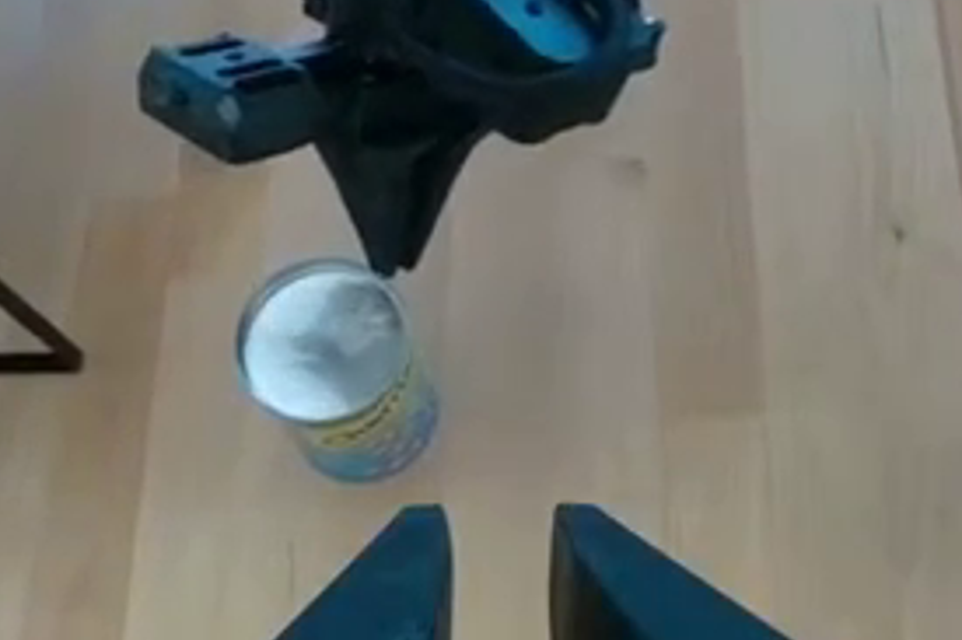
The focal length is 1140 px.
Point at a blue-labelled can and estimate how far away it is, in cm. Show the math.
Position in the image: (334, 379)
Endpoints: (258, 402), (412, 343)
Size in the image = sqrt((412 - 258)^2 + (402 - 343)^2) = 165 px
Real size: about 6.1 cm
Distance = focal length * real size / size in the image = 1140 * 6.1 / 165 = 42.1 cm
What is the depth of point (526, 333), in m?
0.53
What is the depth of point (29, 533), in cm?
53.0
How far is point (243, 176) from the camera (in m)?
0.58
